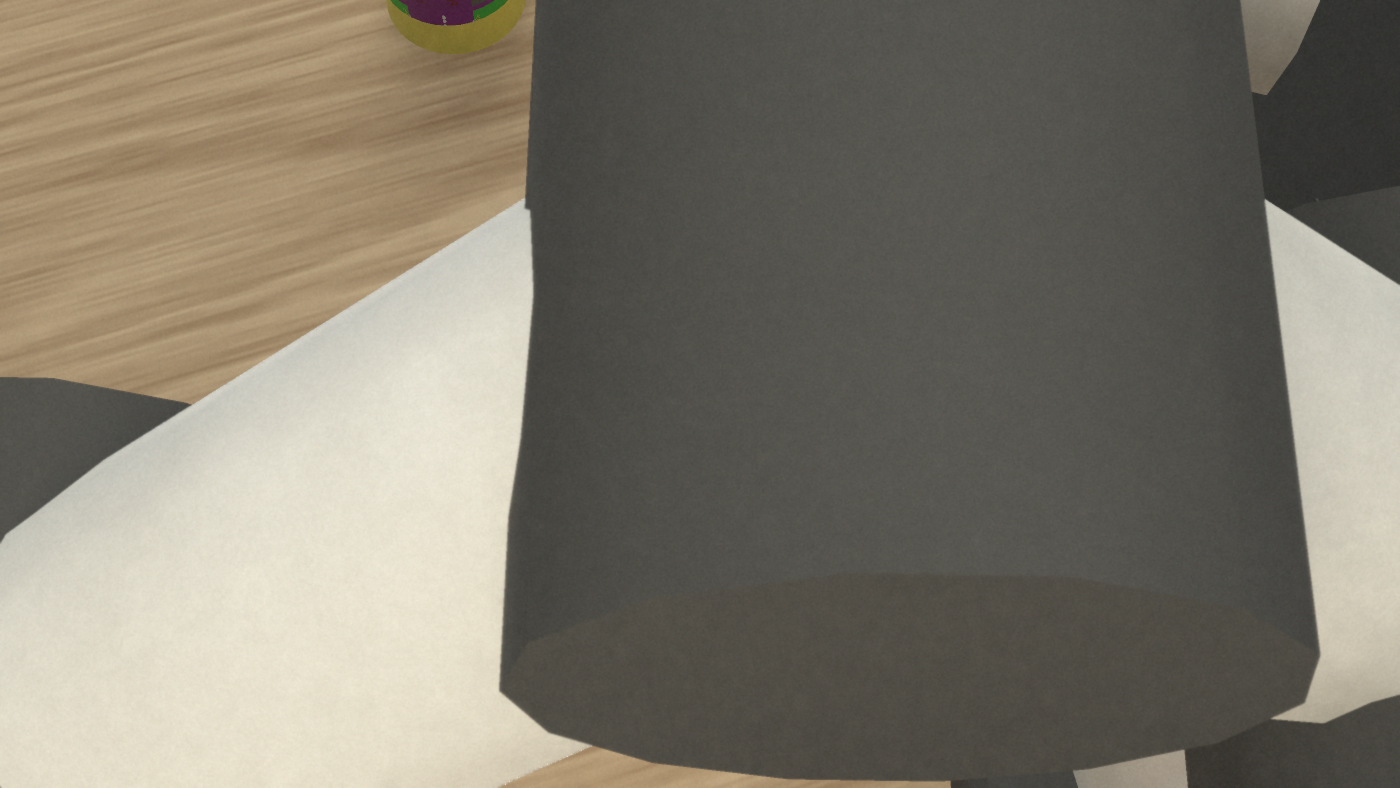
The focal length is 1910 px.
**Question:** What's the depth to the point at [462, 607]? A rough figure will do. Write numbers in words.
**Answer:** Nine inches.

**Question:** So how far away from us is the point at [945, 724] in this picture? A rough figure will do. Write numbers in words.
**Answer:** Nine inches.

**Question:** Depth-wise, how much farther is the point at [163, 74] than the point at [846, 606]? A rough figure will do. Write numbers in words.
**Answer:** Fifteen inches.

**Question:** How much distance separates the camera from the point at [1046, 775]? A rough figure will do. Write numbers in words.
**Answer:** Eighteen inches.

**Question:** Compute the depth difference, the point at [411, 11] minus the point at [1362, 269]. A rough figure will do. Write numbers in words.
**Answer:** Twelve inches.

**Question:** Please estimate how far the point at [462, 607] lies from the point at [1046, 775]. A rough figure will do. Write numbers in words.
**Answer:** Ten inches.

